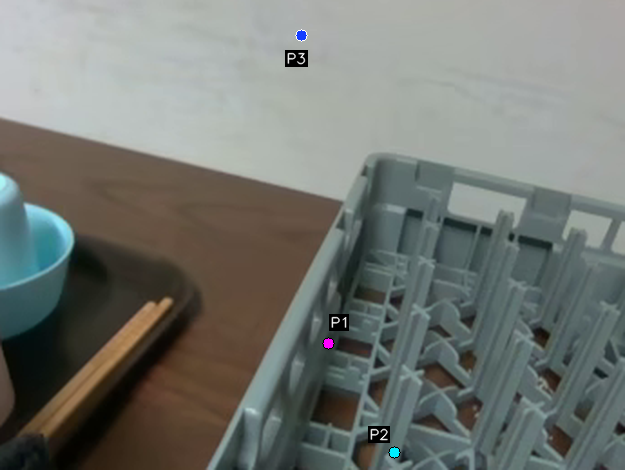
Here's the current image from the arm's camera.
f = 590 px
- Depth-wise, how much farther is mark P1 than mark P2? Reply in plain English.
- Measured from the camera, mark P1 sits behind mark P2 by 3.5 in.
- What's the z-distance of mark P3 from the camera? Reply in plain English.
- The distance between the lens and mark P3 is 22.7 in.
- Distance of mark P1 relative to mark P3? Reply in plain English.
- Measured in 3D, the distance from mark P3 to mark P1 is 13.7 in.
